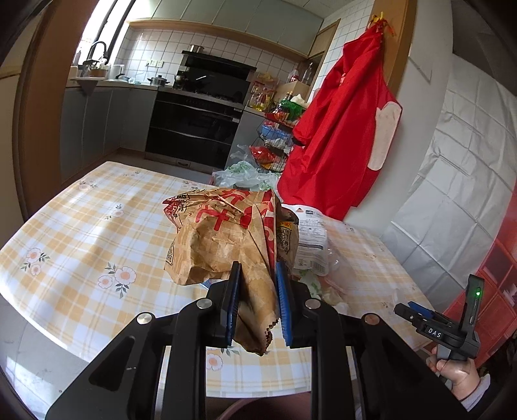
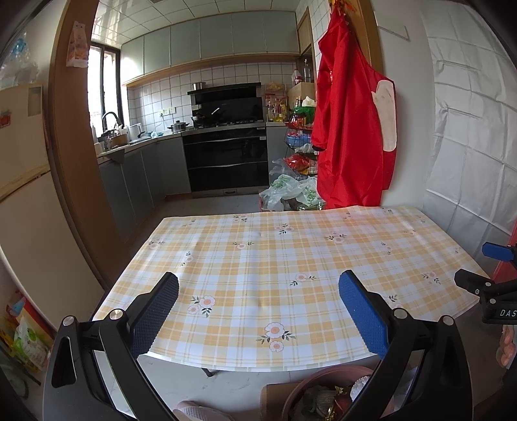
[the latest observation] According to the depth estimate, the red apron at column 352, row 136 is 64.2 cm from the camera.
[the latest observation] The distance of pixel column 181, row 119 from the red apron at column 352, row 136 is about 238.0 cm.
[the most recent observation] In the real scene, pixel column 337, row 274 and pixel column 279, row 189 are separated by 102.9 cm, point to point.
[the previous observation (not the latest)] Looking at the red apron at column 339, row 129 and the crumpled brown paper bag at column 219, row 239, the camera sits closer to the crumpled brown paper bag.
